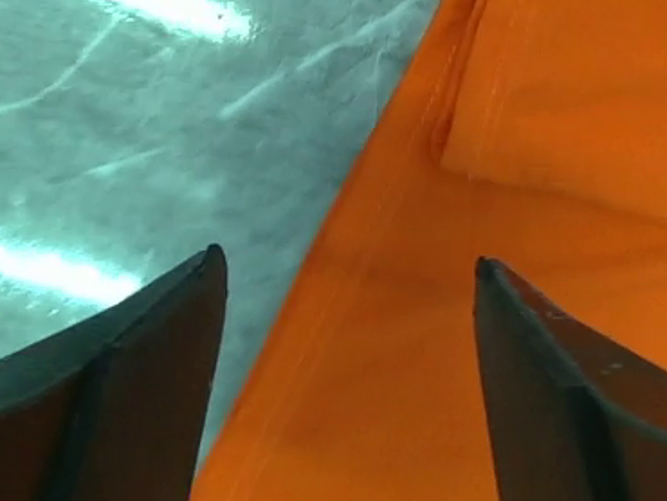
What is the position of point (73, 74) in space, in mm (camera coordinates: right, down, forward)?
(-82, -55, 222)

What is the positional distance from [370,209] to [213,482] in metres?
0.111

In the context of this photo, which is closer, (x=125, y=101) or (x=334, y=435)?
(x=125, y=101)

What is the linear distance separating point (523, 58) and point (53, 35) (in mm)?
151

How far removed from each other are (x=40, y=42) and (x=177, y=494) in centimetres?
15.6

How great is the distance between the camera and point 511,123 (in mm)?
235

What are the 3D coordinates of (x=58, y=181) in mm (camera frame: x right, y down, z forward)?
(-88, -23, 229)

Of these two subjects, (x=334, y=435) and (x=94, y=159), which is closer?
(x=94, y=159)

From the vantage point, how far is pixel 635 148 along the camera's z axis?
0.245 metres

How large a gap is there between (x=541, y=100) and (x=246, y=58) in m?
0.101

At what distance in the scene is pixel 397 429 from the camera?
0.263 metres

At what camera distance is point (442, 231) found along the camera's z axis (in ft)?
0.808

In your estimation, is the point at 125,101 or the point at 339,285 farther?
the point at 339,285

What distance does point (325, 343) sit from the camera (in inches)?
9.88

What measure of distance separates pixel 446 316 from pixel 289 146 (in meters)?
0.082

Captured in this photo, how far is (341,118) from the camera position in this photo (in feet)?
0.774

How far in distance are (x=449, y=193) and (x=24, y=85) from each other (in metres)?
0.142

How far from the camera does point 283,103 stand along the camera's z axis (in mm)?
232

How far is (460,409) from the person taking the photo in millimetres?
265

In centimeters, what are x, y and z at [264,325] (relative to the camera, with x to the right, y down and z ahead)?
(-2.4, 2.5, 25.0)

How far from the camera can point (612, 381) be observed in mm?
82
